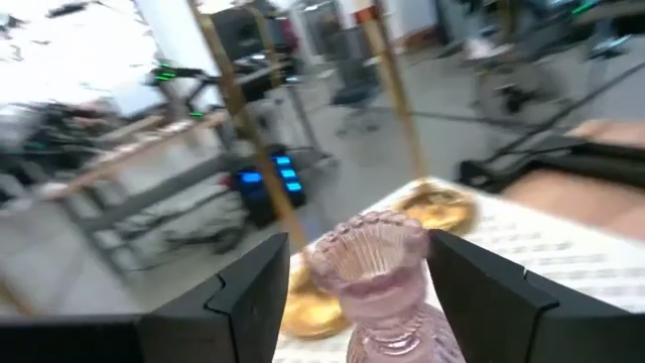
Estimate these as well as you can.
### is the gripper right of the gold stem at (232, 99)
yes

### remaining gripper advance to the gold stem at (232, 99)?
approximately 2.6 inches

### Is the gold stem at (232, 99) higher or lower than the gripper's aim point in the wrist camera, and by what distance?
up: 1.6 inches

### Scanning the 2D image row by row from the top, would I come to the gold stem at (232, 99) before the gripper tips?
yes

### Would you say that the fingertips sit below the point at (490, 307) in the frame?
no

